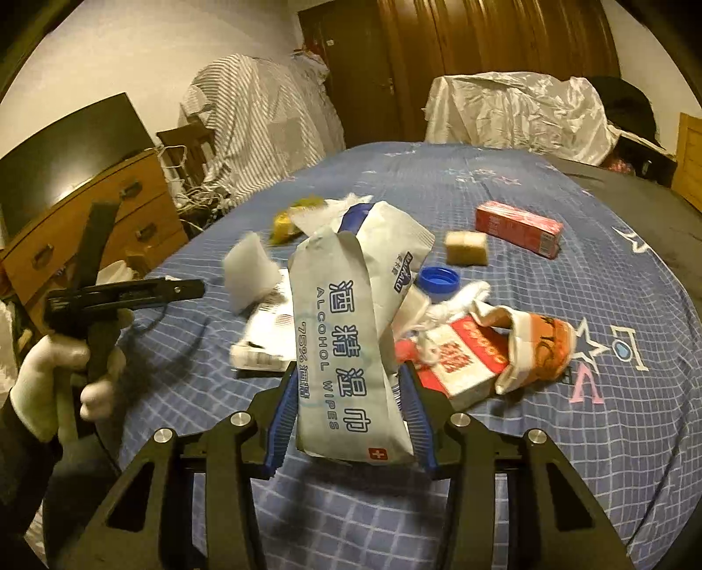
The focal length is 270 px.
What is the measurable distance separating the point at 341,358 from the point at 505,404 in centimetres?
12.2

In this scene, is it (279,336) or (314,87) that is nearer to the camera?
(279,336)

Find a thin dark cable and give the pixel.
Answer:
[107,452]

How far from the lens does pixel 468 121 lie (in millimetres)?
1221

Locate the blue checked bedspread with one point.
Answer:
(571, 439)

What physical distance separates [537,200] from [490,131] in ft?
3.862

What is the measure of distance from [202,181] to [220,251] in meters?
1.256

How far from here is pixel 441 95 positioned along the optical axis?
1.183m

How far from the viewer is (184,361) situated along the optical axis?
0.723 feet

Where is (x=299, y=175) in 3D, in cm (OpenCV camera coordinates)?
(-17.1, -42.4, 84.4)

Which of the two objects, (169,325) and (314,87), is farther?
(314,87)

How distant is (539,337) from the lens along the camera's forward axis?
0.140 meters

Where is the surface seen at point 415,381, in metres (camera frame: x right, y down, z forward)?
(0.025, 0.031, 0.096)

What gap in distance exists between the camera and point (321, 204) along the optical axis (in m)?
0.446

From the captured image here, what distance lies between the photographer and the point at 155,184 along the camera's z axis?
852mm

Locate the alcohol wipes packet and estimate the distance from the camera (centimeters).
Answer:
(347, 351), 9.8 centimeters

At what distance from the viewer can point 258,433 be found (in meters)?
0.071

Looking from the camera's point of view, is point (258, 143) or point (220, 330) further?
point (258, 143)

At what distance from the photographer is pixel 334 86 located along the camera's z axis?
219.5 centimetres

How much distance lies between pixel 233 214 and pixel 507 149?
121.3 centimetres
